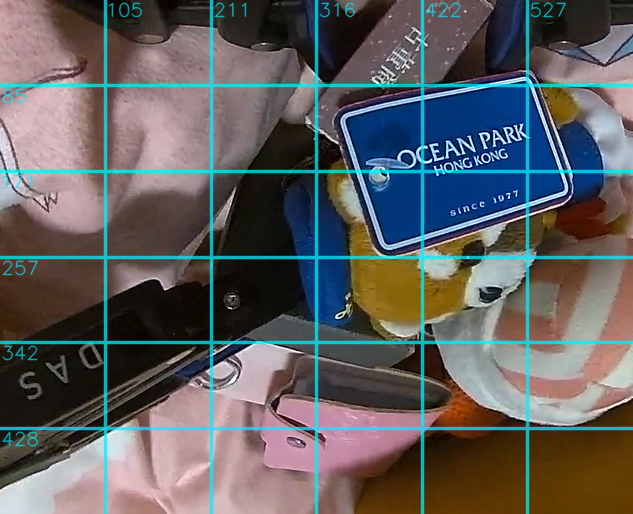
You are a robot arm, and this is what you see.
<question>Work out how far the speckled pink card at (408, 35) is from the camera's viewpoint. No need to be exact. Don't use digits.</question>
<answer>Twelve centimetres.</answer>
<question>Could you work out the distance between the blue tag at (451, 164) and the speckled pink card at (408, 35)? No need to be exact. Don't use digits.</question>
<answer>Three centimetres.</answer>
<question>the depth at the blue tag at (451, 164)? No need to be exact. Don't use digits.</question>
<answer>Twelve centimetres.</answer>
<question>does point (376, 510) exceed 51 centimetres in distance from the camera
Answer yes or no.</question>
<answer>No.</answer>
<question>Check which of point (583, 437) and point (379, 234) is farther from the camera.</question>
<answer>Point (583, 437).</answer>
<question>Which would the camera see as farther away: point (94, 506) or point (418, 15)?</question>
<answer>Point (94, 506).</answer>
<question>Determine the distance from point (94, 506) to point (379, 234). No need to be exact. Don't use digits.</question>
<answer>Twenty-eight centimetres.</answer>
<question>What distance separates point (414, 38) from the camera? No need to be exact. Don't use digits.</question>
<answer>Twelve centimetres.</answer>
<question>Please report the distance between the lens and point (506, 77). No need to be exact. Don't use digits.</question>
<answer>Twelve centimetres.</answer>
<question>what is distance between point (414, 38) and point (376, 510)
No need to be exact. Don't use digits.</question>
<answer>Twenty-four centimetres.</answer>
